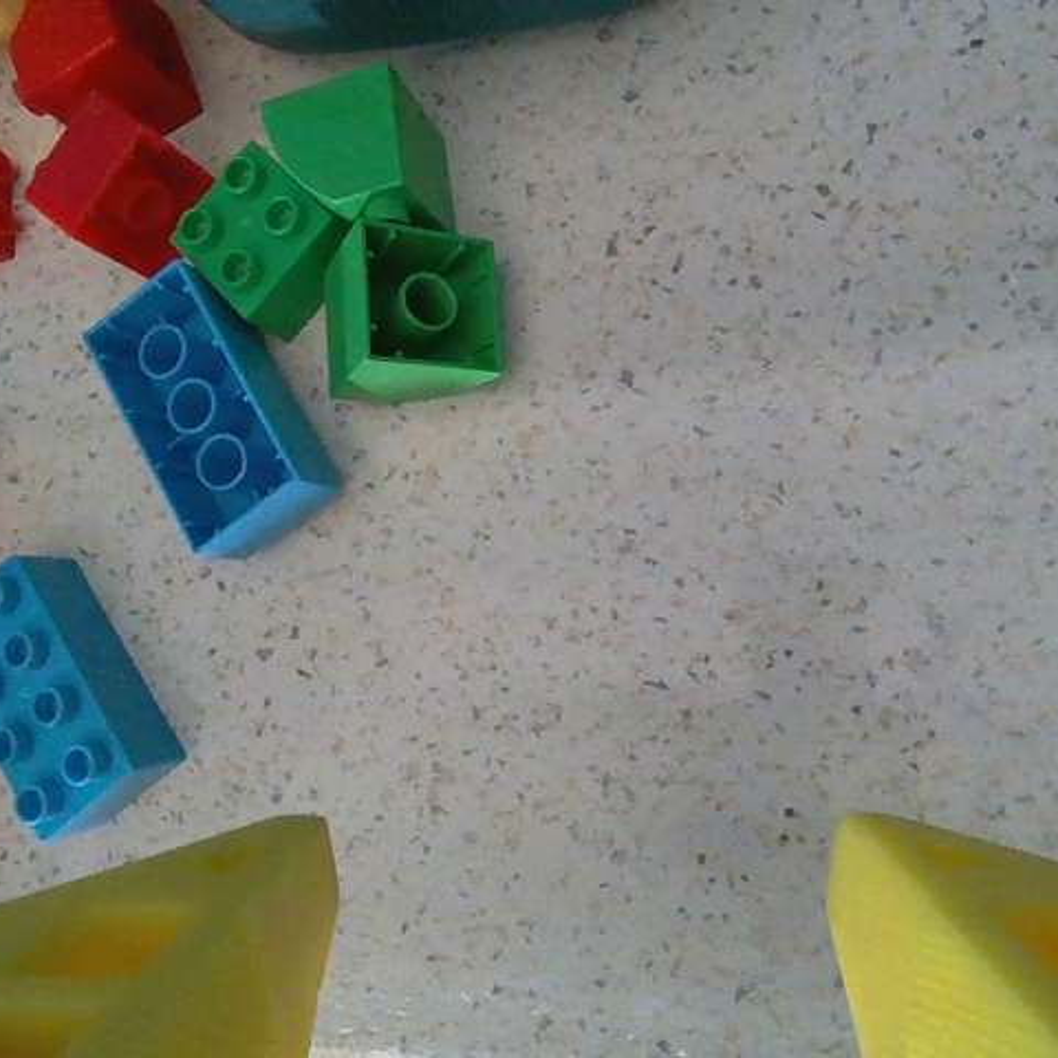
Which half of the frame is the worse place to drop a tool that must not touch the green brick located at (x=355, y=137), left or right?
Left.
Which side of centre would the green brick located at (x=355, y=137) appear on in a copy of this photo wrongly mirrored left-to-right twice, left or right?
Left.
